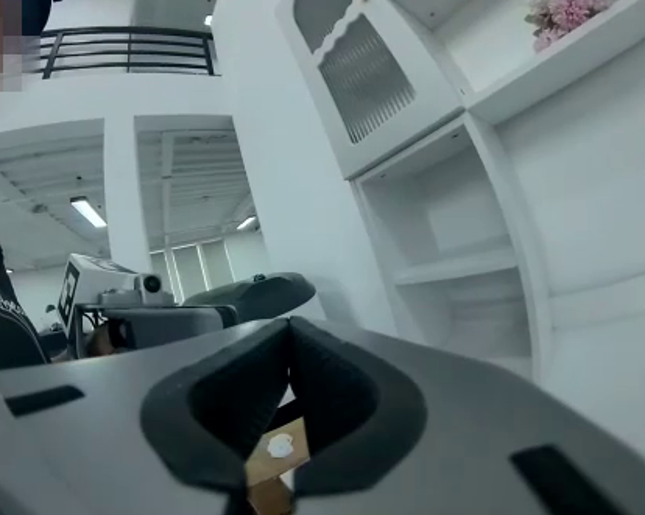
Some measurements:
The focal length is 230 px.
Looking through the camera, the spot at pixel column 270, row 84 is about 106.7 centimeters away.
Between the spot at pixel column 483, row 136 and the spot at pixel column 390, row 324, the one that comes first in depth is the spot at pixel column 483, row 136.
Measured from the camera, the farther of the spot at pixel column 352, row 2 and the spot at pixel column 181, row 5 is the spot at pixel column 181, row 5.
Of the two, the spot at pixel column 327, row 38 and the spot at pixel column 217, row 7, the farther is the spot at pixel column 217, row 7.
